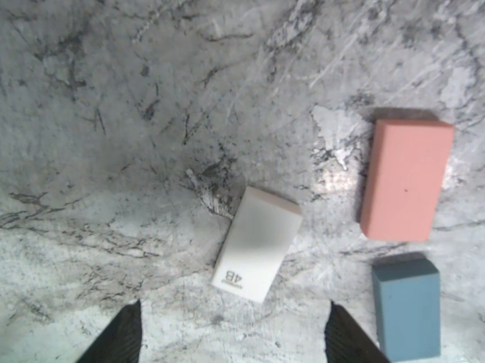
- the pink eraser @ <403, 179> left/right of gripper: right
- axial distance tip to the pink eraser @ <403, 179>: 33 mm
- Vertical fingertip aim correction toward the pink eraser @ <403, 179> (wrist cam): up
